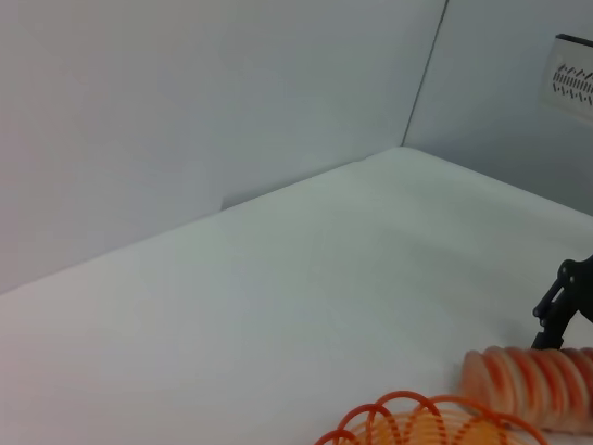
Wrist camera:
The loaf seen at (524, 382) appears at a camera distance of 16.2 in.
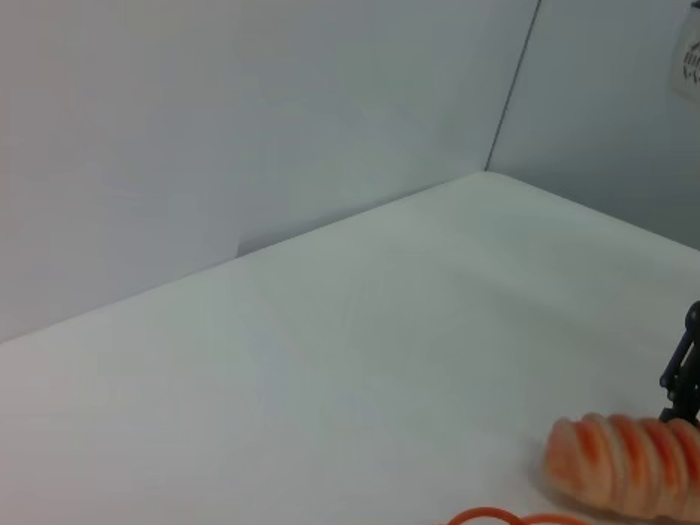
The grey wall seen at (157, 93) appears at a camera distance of 19.1 in.
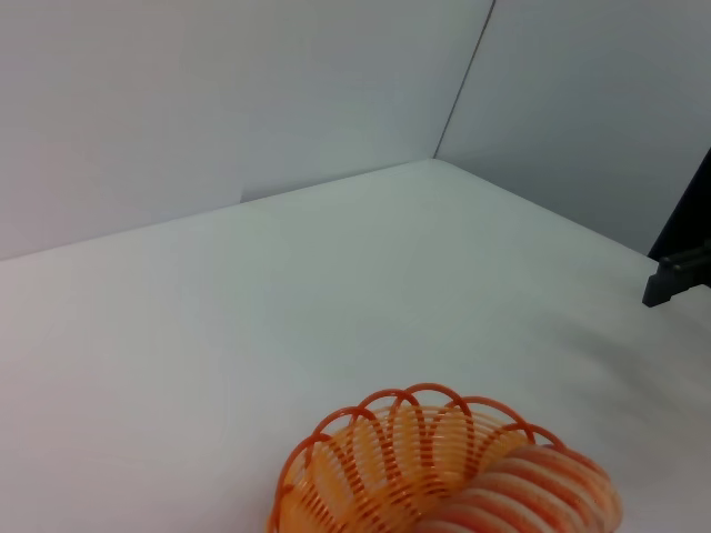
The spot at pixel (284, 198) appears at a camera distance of 25.0 in.
